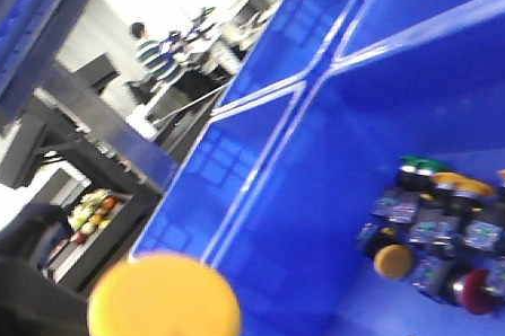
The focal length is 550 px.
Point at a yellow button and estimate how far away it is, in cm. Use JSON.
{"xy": [165, 315], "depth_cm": 15.1}
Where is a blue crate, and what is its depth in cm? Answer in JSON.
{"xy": [473, 87], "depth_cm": 47.6}
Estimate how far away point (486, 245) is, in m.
0.466
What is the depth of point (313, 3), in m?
1.028
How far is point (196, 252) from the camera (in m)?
1.007
